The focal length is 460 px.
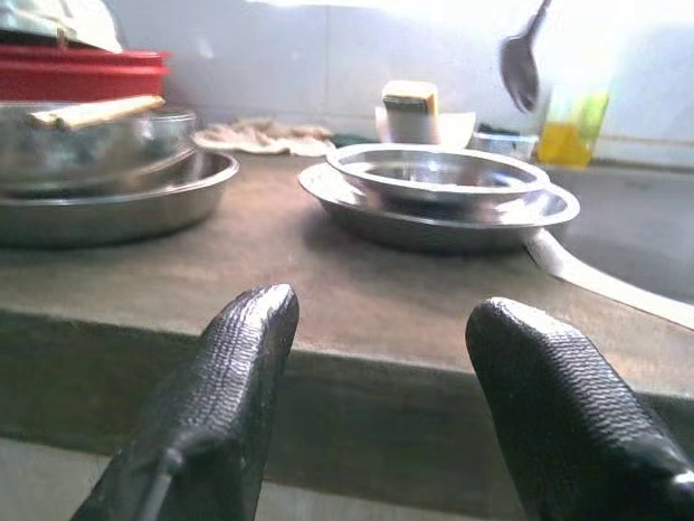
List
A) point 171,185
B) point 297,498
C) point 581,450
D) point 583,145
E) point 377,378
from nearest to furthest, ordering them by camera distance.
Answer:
point 581,450, point 377,378, point 297,498, point 171,185, point 583,145

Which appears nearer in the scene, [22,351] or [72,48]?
[22,351]

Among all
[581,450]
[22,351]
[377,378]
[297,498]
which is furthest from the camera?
[297,498]

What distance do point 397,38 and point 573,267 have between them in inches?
19.73

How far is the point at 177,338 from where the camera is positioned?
183 millimetres

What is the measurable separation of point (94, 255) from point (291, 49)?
533 mm

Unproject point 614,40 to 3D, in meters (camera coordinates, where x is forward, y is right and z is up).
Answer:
(0.605, 0.361, 0.297)

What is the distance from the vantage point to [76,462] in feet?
0.829

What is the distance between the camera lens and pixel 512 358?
0.271 ft

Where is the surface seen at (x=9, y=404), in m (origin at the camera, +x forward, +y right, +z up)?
(0.212, -0.156, -0.067)

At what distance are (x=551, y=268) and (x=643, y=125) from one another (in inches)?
20.46

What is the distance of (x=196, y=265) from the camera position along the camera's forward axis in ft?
0.800

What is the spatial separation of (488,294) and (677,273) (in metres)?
0.561

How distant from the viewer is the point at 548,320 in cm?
8.3

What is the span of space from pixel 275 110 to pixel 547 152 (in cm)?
40.6

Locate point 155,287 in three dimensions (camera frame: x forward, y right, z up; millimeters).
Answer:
(217, -91, -13)

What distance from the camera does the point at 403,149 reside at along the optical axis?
36.0 cm

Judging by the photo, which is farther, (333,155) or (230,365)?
(333,155)

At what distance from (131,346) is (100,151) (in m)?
0.113

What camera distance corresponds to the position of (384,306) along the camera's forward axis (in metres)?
0.211

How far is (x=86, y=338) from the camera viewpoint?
190 millimetres

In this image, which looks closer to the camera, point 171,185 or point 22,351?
point 22,351

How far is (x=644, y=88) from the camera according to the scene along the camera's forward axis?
2.040 ft
